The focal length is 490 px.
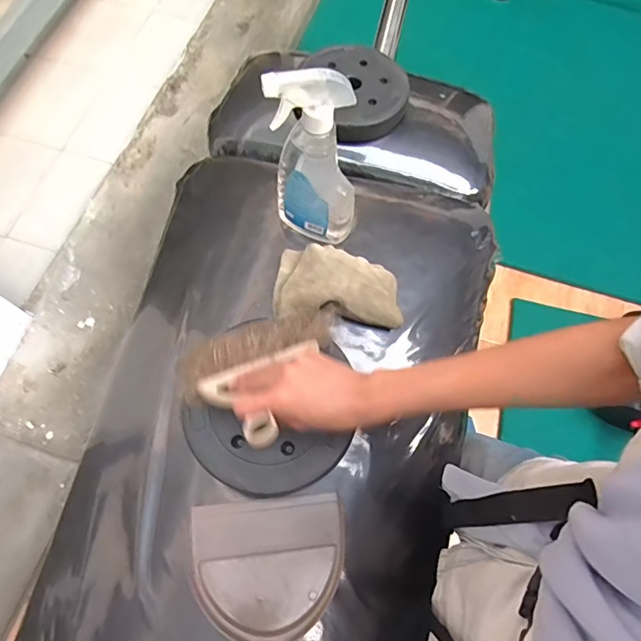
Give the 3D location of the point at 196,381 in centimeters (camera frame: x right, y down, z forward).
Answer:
(-12.9, 6.3, 50.3)

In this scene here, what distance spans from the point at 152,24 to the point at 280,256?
195.7cm

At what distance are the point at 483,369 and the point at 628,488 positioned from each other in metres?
0.188

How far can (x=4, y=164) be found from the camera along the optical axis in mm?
1747

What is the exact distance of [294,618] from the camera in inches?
19.21

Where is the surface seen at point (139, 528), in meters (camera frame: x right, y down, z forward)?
(-0.195, 0.224, 0.523)

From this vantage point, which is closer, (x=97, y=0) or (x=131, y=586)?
(x=131, y=586)

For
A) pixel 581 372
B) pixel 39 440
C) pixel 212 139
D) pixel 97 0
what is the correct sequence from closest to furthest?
pixel 581 372 → pixel 212 139 → pixel 39 440 → pixel 97 0

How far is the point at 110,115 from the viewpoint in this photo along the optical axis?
1824 mm

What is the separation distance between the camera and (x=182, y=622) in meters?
0.491

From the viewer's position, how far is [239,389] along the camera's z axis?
0.473 meters

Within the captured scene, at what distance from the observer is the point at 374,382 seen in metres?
0.418

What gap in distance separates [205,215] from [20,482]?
0.891 metres

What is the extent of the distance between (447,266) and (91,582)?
0.564 meters

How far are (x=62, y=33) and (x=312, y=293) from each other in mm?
2091

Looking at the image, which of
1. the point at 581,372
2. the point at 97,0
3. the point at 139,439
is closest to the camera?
the point at 581,372

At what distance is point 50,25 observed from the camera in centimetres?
189.7

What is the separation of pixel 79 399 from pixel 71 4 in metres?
1.715

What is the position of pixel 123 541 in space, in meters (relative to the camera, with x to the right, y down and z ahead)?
(-0.210, 0.236, 0.520)

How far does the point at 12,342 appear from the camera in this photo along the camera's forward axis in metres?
1.244

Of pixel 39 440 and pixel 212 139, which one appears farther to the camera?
pixel 39 440

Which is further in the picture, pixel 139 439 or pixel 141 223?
pixel 141 223

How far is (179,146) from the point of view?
1450 mm
